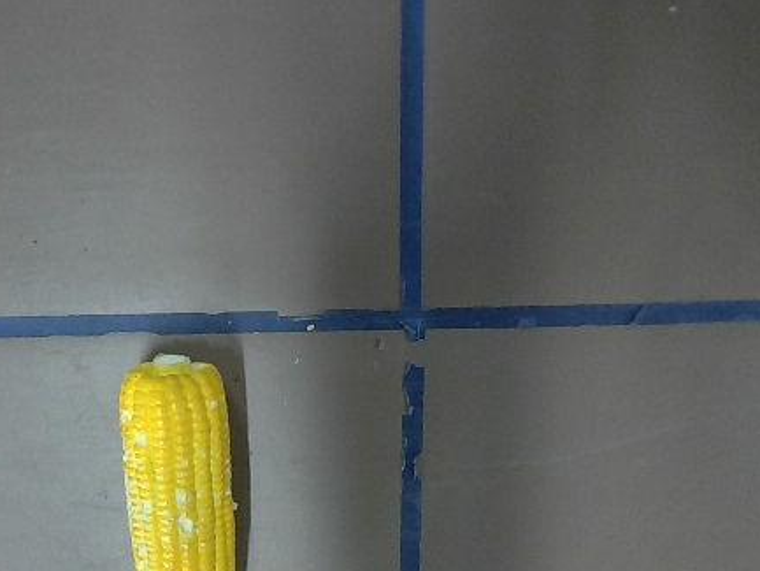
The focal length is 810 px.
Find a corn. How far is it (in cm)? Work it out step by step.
Location: (174, 399)
Endpoints: (132, 543), (233, 534)
Size in the image = sqrt((233 - 132)^2 + (543 - 534)^2) = 101 px
Actual size: about 4.6 cm
Depth = focal length * actual size / size in the image = 810 * 4.6 / 101 = 36.9 cm
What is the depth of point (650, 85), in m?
0.347
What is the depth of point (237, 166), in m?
0.360
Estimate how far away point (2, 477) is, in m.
0.402
